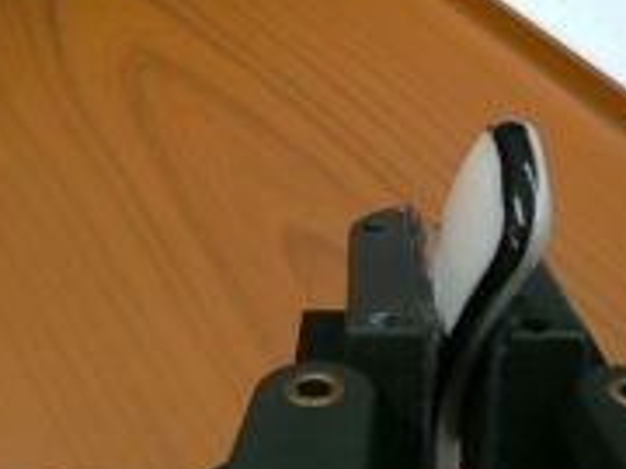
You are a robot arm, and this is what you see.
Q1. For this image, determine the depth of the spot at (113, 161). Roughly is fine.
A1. Roughly 0.26 m from the viewpoint.

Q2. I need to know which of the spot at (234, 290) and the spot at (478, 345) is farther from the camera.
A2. The spot at (234, 290), by depth.

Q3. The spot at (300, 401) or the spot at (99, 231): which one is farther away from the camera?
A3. The more distant is the spot at (99, 231).

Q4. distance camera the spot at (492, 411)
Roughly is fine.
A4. That's 0.08 m.

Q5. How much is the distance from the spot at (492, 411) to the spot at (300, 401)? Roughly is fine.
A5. Close to 0.02 m.

